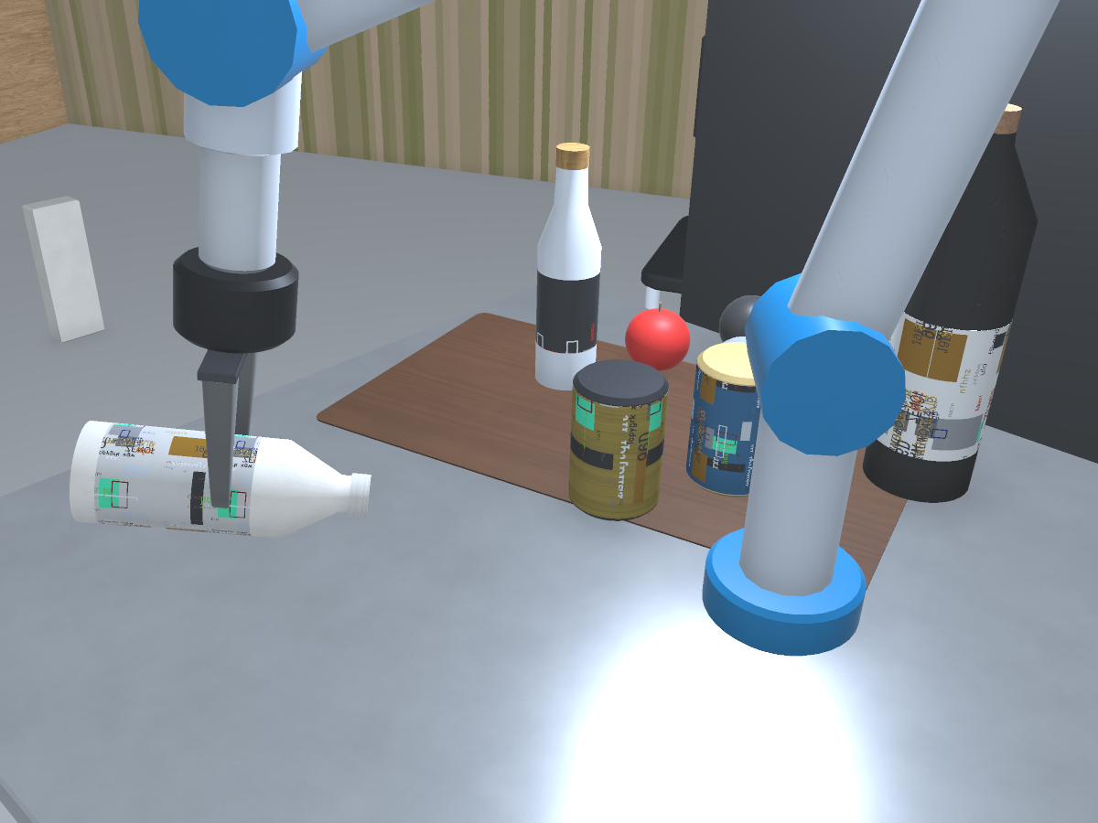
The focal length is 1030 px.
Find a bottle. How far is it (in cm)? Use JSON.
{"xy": [567, 276], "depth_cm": 95.4}
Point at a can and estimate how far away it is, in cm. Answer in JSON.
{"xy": [724, 421], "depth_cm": 81.6}
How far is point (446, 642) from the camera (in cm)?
69.0
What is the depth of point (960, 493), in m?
0.856
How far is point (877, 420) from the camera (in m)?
0.602
